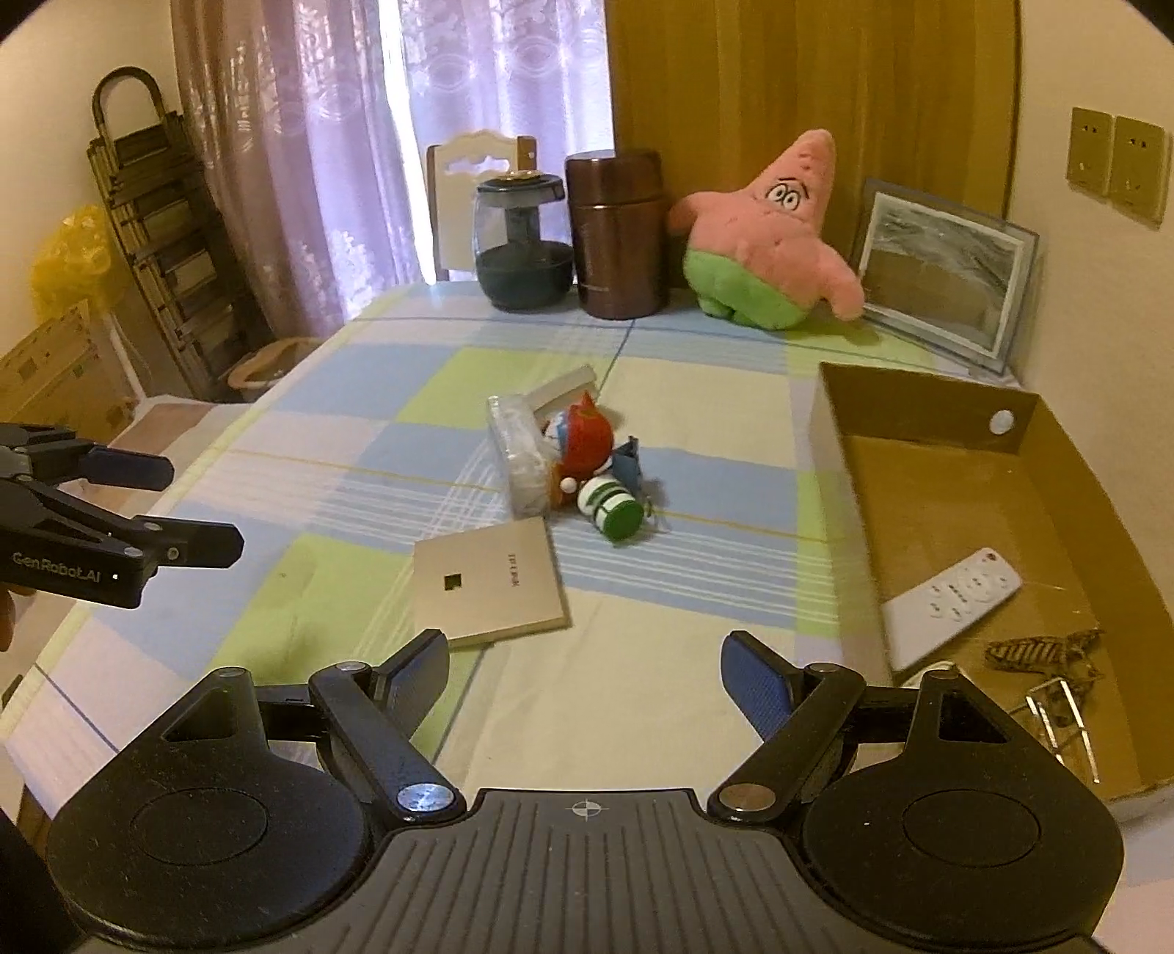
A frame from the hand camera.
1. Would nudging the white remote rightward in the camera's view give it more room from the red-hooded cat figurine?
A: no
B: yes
B
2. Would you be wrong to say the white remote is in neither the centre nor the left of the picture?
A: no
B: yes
A
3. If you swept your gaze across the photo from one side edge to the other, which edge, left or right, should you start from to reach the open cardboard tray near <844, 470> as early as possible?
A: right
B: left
A
